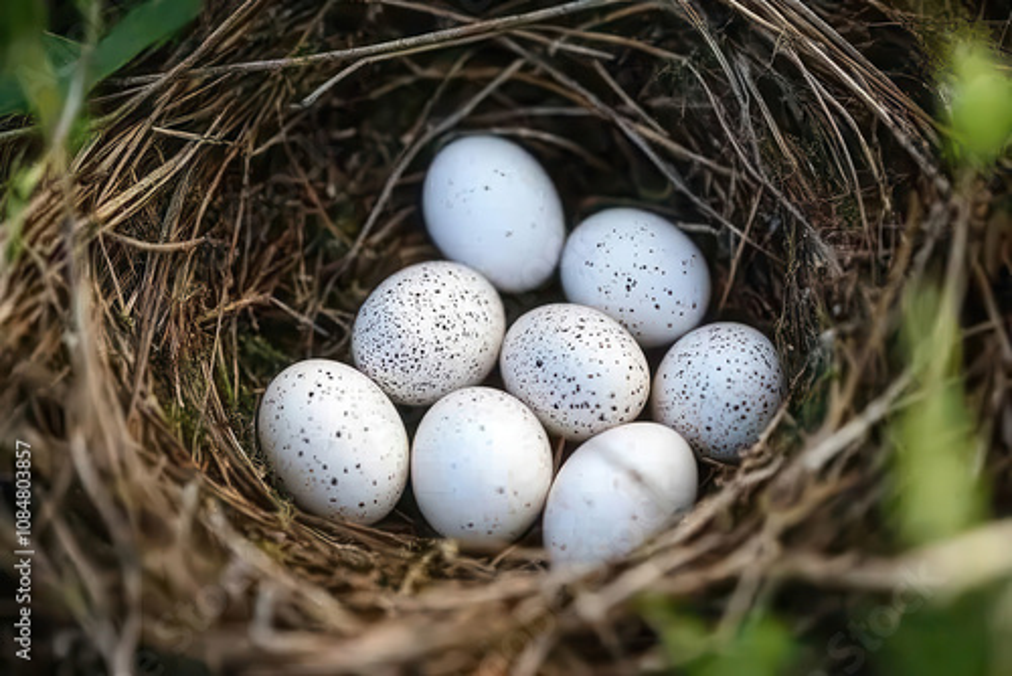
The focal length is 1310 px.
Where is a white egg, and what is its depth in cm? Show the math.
Position in the image: (334, 440)
Opposite edges: (284, 371), (385, 515)
Span in the image = √((385 - 284)² + (515 - 371)²) = 176 px
True span ≈ 1.8 cm
Distance from the camera = focal length · true span / span in the image = 1310 · 1.8 / 176 = 13.4 cm
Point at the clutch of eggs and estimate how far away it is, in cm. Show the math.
Position in the image: (537, 371)
Opposite edges: (258, 419), (764, 339)
Span in the image = √((764 - 258)² + (419 - 339)²) = 512 px
True span ≈ 5.3 cm
Distance from the camera = focal length · true span / span in the image = 1310 · 5.3 / 512 = 13.6 cm
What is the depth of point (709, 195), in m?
0.15
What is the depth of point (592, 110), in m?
0.15
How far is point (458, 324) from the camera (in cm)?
14.0
